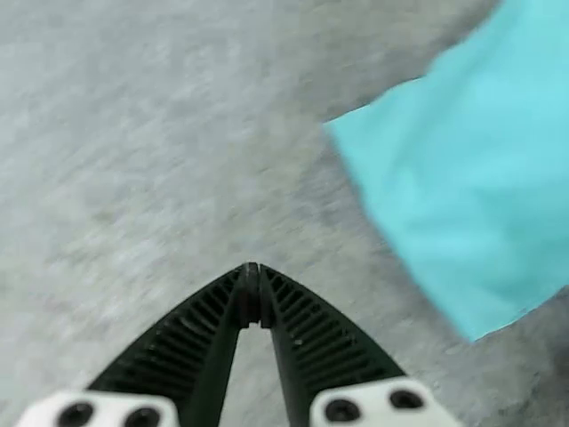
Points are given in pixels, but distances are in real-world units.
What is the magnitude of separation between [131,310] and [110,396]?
6.54 inches

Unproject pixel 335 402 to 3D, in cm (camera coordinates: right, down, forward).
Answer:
(1.1, 3.5, 7.4)

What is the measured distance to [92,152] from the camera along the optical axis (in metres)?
0.223

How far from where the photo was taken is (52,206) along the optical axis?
225 mm

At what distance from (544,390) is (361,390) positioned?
0.236 m

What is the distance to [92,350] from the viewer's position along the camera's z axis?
23.4cm

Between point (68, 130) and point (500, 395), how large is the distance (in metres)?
0.294

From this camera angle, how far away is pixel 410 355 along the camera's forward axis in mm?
240

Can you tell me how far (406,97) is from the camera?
21.8 centimetres

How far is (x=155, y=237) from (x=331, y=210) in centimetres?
10.0

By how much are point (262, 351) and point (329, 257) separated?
6.7 cm

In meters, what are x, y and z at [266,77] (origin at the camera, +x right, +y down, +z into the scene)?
(-0.004, -0.071, 0.221)

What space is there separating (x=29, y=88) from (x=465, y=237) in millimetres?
245

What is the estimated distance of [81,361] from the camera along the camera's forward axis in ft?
0.771

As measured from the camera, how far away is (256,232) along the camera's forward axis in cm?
22.9

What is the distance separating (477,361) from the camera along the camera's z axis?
241 mm

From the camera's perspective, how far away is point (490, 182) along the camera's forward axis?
0.671 feet

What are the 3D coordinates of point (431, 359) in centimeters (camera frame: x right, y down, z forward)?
(9.4, 8.9, 24.1)
